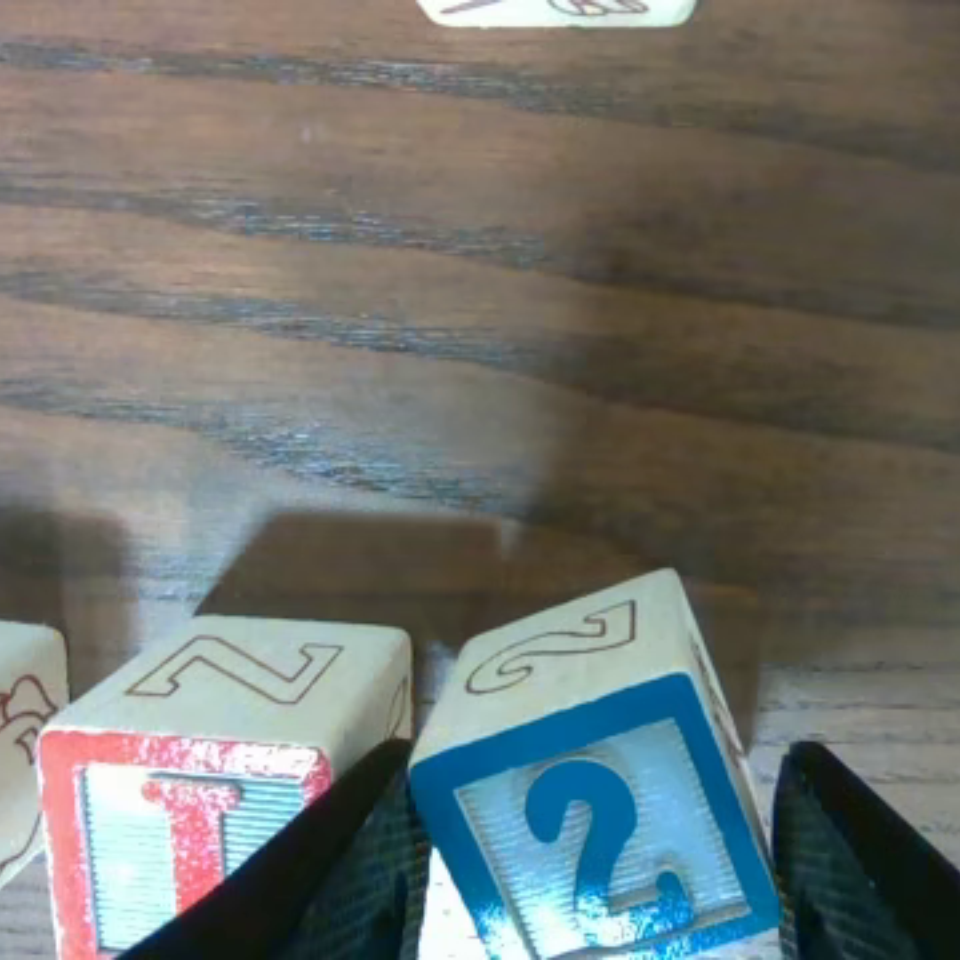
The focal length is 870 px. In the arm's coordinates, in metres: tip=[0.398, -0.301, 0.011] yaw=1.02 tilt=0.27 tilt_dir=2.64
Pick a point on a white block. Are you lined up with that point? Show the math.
White block: at (193, 750)
Where the gripper would land: (586, 788)
Error right in the image ≈ -0.039 m
Error up in the image ≈ 0.009 m
Image right, in the arm's axes = (cos(yaw), sin(yaw)) = (cos(1.02), sin(1.02)) = (0.523, 0.852)
Image up, in the arm's axes = (-sin(yaw), cos(yaw)) = (-0.852, 0.523)
Move = error right * image right + error up * image up = -0.039 * (0.523, 0.852) + 0.009 * (-0.852, 0.523) = (-0.028, -0.029) m
Goal = tip + move = (0.398, -0.301) + (-0.028, -0.029) = (0.370, -0.330) m
Distance to move = sqrt((-0.028)^2 + (-0.029)^2) = 0.040 m
Lined up (within 0.02 m)? 0.040 >= 0.02, so no
